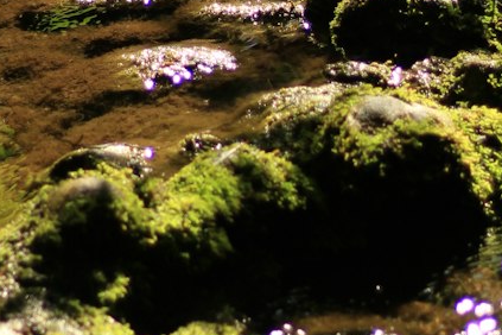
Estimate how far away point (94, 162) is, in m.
3.500
